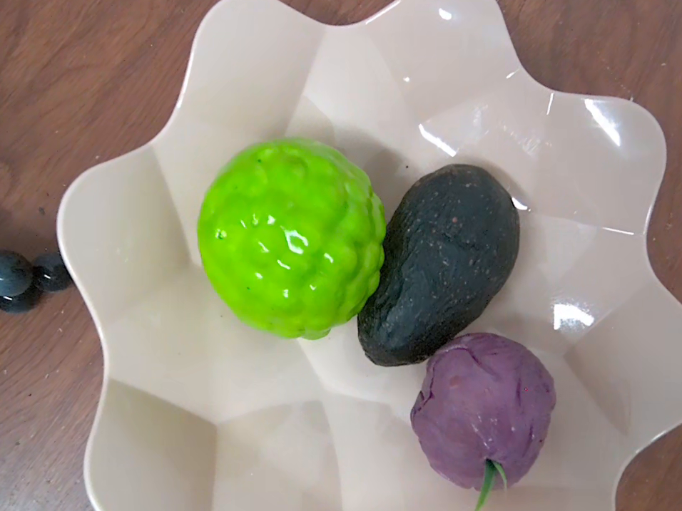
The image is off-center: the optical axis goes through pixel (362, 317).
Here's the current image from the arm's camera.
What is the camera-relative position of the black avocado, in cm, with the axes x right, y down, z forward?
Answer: (4.4, -2.7, 19.5)
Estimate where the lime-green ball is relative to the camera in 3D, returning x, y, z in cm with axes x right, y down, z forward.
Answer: (-1.8, -3.0, 16.9)
